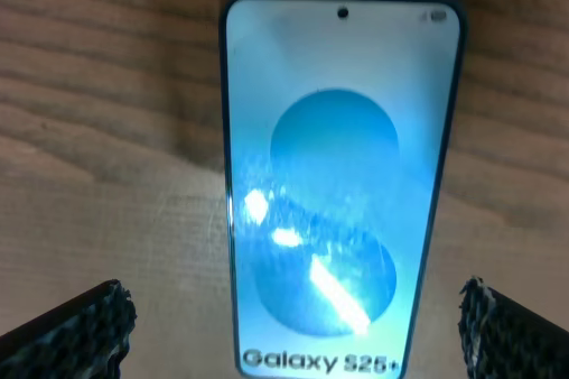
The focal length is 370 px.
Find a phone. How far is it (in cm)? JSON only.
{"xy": [343, 63], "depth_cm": 11.3}
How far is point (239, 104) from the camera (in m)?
0.12
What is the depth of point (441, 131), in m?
0.12
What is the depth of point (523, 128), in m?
0.13
